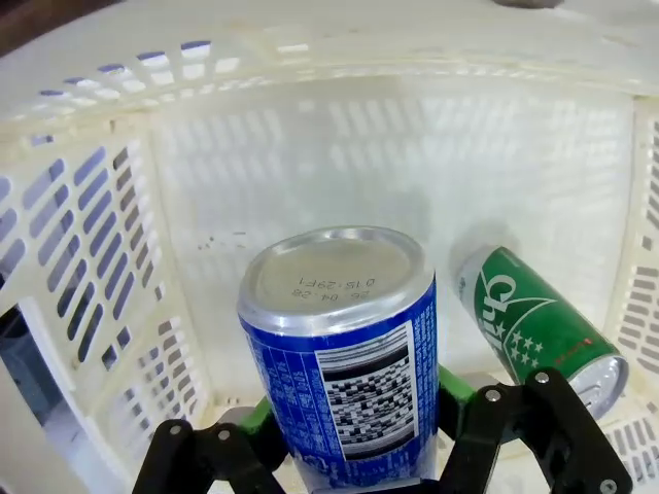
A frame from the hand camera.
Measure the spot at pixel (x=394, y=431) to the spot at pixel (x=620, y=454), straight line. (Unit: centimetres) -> Just about 23 centimeters.
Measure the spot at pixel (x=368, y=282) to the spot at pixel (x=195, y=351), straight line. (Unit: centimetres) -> Just about 22 centimeters.
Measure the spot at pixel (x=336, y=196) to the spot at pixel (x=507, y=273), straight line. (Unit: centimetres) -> Just about 12 centimeters.
